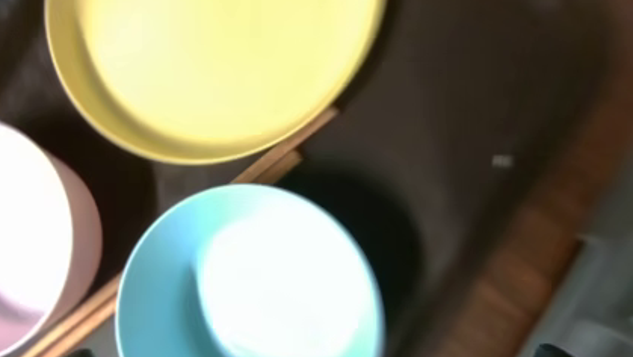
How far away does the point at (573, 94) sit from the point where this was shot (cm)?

25.1 cm

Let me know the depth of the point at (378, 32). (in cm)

27.1 cm

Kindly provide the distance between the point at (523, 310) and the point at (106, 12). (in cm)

28.2 cm

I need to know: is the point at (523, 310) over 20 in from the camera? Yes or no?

no

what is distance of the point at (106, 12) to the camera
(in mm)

290 mm

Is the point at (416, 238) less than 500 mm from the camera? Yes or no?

yes

